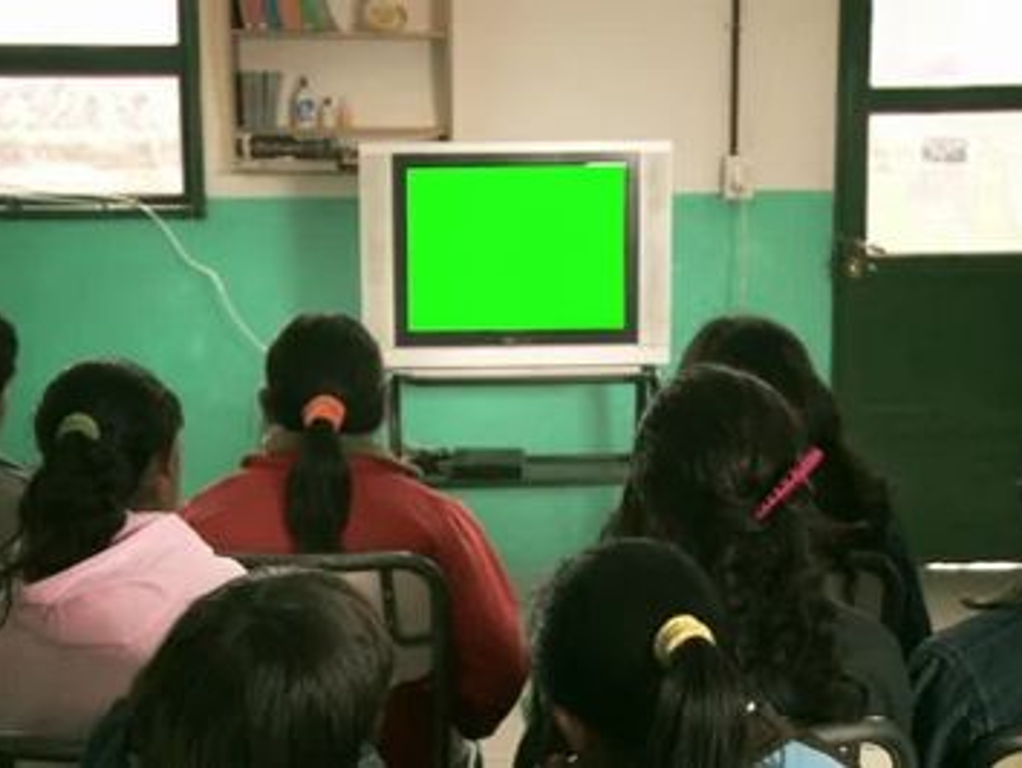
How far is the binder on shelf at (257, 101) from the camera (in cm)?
399.4
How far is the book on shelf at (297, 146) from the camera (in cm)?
397.1
